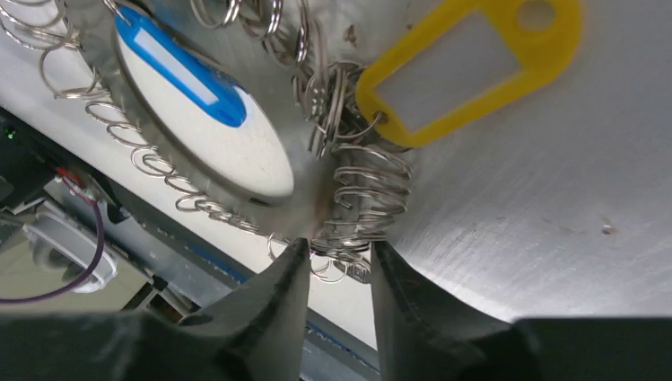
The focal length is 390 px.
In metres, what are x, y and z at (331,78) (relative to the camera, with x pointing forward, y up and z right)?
(0.095, 0.028, -0.001)

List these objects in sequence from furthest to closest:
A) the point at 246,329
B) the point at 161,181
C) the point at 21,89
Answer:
the point at 21,89 → the point at 161,181 → the point at 246,329

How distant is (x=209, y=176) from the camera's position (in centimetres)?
18.7

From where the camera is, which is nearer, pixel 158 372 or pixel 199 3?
pixel 158 372

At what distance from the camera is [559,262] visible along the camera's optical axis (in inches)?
4.00

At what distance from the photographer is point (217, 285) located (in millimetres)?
449

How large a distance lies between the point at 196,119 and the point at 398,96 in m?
0.097

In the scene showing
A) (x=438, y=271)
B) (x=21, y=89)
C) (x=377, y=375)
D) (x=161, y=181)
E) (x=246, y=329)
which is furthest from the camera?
(x=377, y=375)

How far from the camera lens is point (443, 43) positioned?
7.4 cm

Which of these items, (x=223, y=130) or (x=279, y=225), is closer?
(x=223, y=130)

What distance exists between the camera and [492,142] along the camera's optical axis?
8.5cm

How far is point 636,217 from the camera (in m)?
0.079

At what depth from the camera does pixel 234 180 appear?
179 millimetres

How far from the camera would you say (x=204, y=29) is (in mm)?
106

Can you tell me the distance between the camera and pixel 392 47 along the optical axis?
0.259ft

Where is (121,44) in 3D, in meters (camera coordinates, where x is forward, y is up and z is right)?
(0.142, 0.054, -0.079)

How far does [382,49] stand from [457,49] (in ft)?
0.056

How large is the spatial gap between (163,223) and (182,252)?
70 millimetres

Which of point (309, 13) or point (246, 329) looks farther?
point (309, 13)

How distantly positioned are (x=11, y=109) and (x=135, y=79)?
274 millimetres

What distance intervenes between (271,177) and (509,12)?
4.33 inches

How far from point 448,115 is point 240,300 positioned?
0.061 meters

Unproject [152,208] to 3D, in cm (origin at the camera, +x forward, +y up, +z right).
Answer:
(32.8, -1.5, -15.8)
